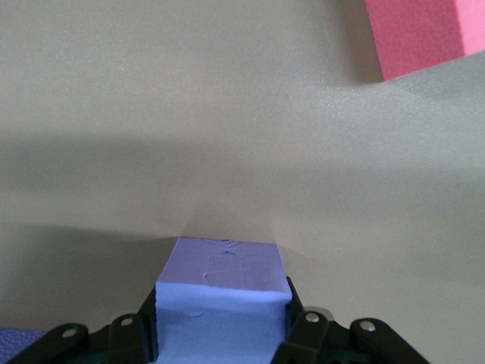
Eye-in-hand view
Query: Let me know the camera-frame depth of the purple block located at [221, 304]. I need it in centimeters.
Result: 12.1 cm.
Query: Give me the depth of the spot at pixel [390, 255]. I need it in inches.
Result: 7.2 in.
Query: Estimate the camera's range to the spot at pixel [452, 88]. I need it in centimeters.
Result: 16.5 cm.
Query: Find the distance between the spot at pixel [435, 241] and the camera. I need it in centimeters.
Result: 18.2 cm.
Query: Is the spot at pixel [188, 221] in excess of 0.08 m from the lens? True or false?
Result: True.
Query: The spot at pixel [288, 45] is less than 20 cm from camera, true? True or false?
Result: True.
